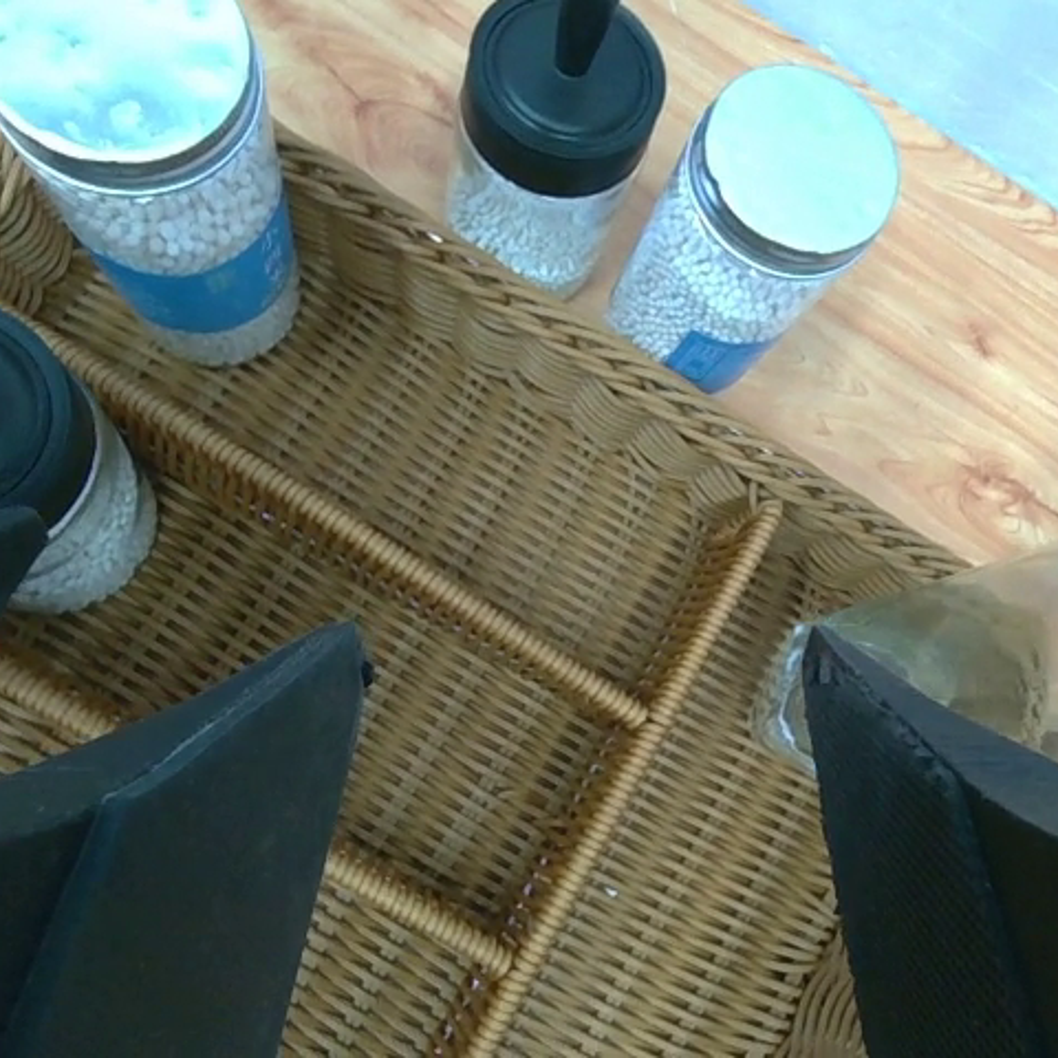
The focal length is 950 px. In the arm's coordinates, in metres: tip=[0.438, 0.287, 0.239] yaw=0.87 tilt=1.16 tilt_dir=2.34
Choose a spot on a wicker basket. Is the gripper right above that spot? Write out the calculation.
Wicker basket: at (452, 479)
Spot straight below the gripper: (465, 729)
Error right in the image: about -0.009 m
Error up in the image: about 0.092 m
Image right, in the arm's axes = (cos(yaw), sin(yaw)) = (cos(0.87), sin(0.87)) = (0.645, 0.764)
Image up, in the arm's axes = (-sin(yaw), cos(yaw)) = (-0.764, 0.645)
Move = error right * image right + error up * image up = -0.009 * (0.645, 0.764) + 0.092 * (-0.764, 0.645) = (-0.076, 0.052) m
Goal = tip + move = (0.438, 0.287) + (-0.076, 0.052) = (0.362, 0.339) m
Distance to move = sqrt((-0.076)^2 + 0.052^2) = 0.092 m
Lined up (within 0.02 m)? 0.092 >= 0.02, so no
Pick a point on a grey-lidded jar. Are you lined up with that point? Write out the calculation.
Grey-lidded jar: at (772, 210)
Spot straight below the gripper: (465, 729)
Error right in the image: about 0.062 m
Error up in the image: about 0.125 m
Image right, in the arm's axes = (cos(yaw), sin(yaw)) = (cos(0.87), sin(0.87)) = (0.645, 0.764)
Image up, in the arm's axes = (-sin(yaw), cos(yaw)) = (-0.764, 0.645)
Move = error right * image right + error up * image up = 0.062 * (0.645, 0.764) + 0.125 * (-0.764, 0.645) = (-0.056, 0.128) m
Goal = tip + move = (0.438, 0.287) + (-0.056, 0.128) = (0.382, 0.415) m
Distance to move = sqrt((-0.056)^2 + 0.128^2) = 0.140 m
Lined up (within 0.02 m)? 0.140 >= 0.02, so no
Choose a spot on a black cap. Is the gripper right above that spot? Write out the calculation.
Black cap: at (558, 122)
Spot straight below the gripper: (465, 729)
Error right in the image: about 0.011 m
Error up in the image: about 0.173 m
Image right, in the arm's axes = (cos(yaw), sin(yaw)) = (cos(0.87), sin(0.87)) = (0.645, 0.764)
Image up, in the arm's axes = (-sin(yaw), cos(yaw)) = (-0.764, 0.645)
Move = error right * image right + error up * image up = 0.011 * (0.645, 0.764) + 0.173 * (-0.764, 0.645) = (-0.125, 0.120) m
Goal = tip + move = (0.438, 0.287) + (-0.125, 0.120) = (0.313, 0.407) m
Distance to move = sqrt((-0.125)^2 + 0.120^2) = 0.173 m
Lined up (within 0.02 m)? 0.173 >= 0.02, so no
